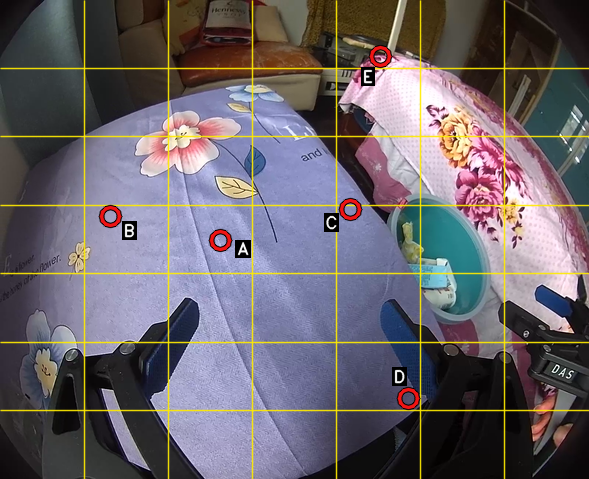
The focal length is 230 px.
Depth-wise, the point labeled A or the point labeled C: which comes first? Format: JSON {"result": "point labeled A"}
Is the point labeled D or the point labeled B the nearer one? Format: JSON {"result": "point labeled D"}
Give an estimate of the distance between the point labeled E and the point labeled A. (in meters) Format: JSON {"result_m": 0.768}
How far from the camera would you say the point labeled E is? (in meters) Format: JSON {"result_m": 0.516}
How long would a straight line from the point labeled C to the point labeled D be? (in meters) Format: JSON {"result_m": 0.211}
